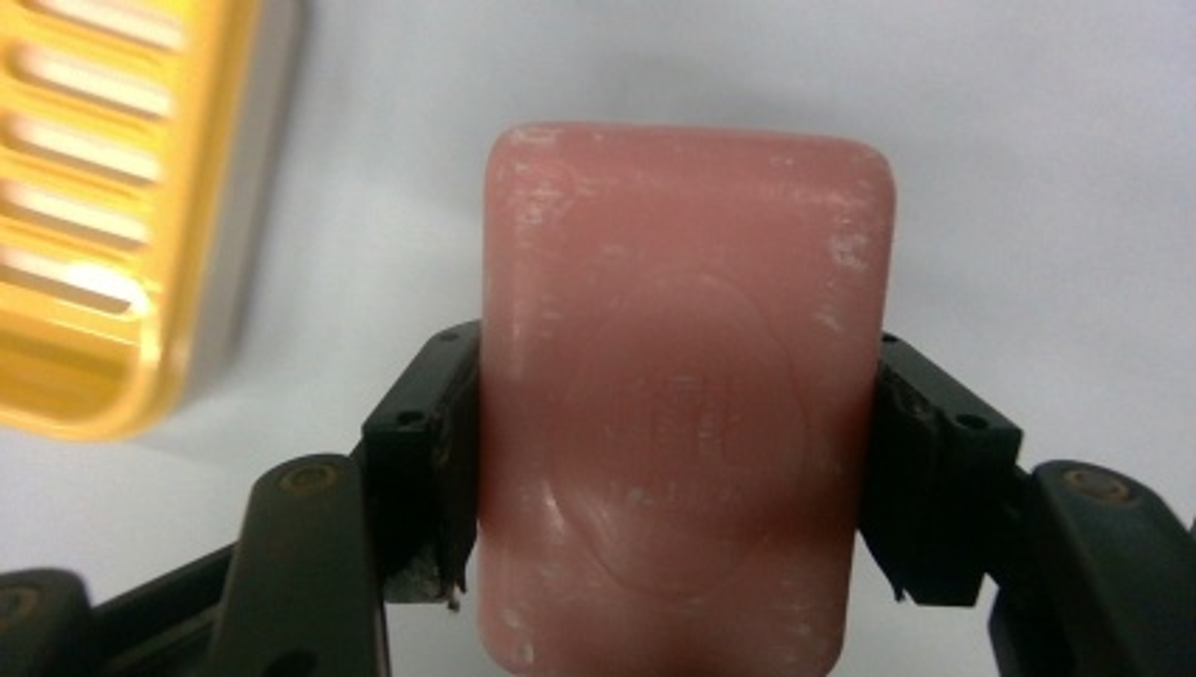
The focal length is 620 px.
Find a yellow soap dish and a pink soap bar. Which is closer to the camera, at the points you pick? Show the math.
Yellow soap dish: at (142, 80), depth ~ 15.5 cm
Pink soap bar: at (686, 244), depth ~ 6.5 cm
Compare the depths: 6.5 < 15.5
Closer: pink soap bar
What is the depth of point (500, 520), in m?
0.073
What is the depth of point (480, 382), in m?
0.074
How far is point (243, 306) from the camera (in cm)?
17.6
